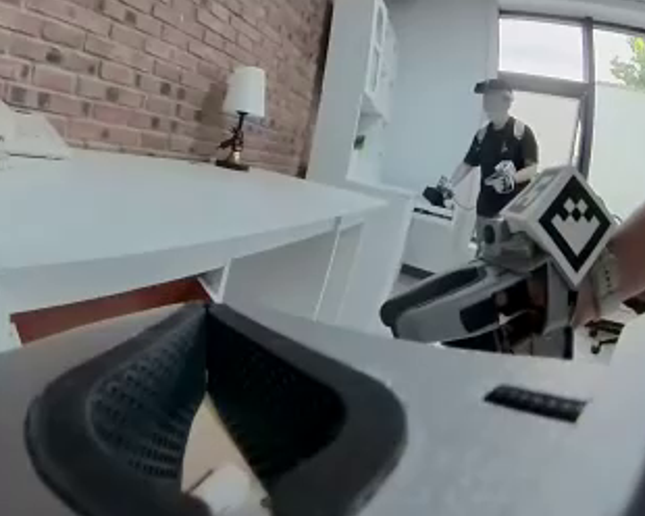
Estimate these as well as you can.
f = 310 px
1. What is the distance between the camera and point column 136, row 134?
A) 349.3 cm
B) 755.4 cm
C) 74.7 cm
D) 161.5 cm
C
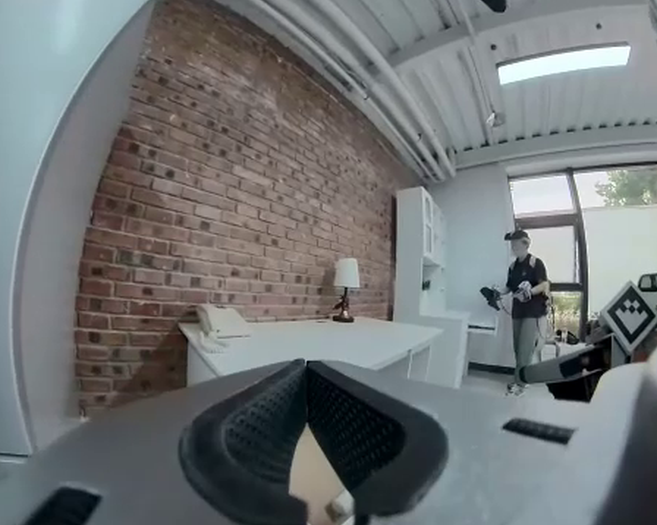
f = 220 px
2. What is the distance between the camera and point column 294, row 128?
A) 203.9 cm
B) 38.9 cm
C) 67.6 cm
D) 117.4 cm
D
